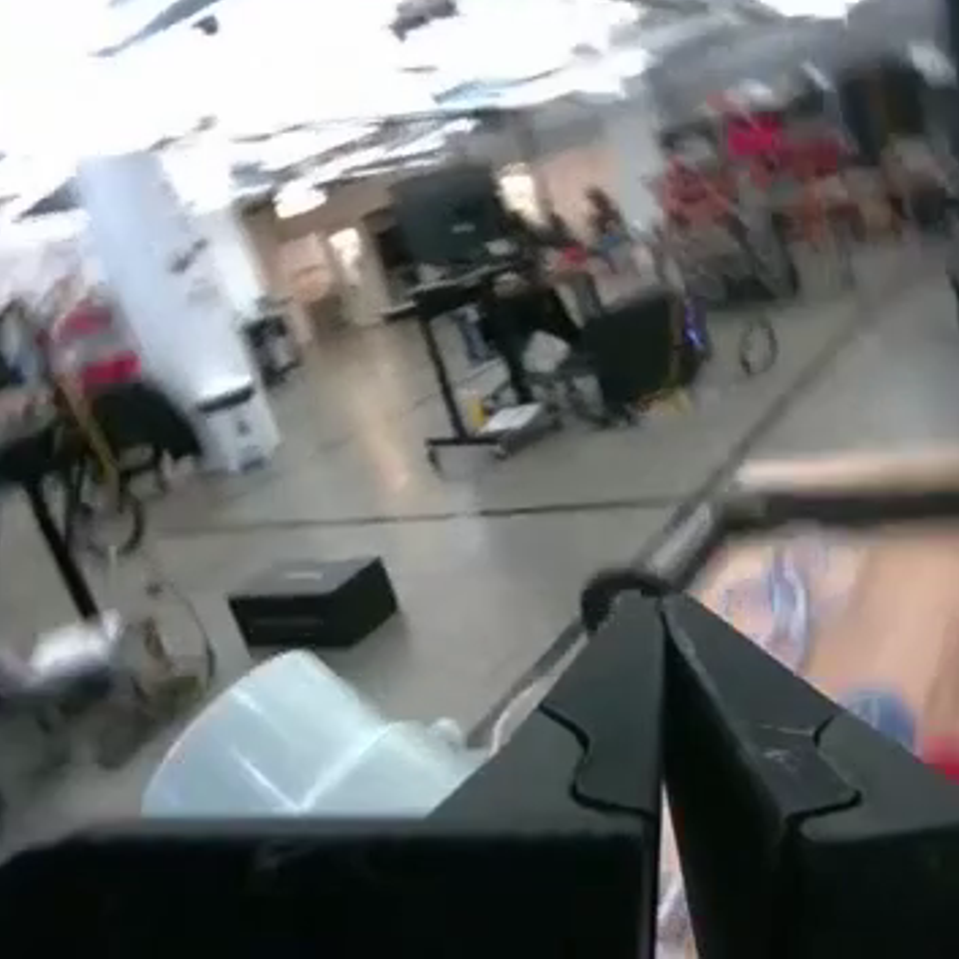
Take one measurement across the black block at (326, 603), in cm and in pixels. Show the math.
Real size ≈ 61.2 cm
Edges: (232, 609), (395, 599)
Size in the image = √((395 − 232)² + (609 − 599)²) = 163 px
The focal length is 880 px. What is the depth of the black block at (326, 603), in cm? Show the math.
Depth = focal length × real size / size in the image = 880 × 61.2 / 163 = 330.4 cm
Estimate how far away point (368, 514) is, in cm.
431.8
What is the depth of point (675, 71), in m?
4.901
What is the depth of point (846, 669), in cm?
56.9
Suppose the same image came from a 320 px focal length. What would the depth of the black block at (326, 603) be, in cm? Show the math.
Depth = focal length × real size / size in the image = 320 × 61.2 / 163 = 120.1 cm
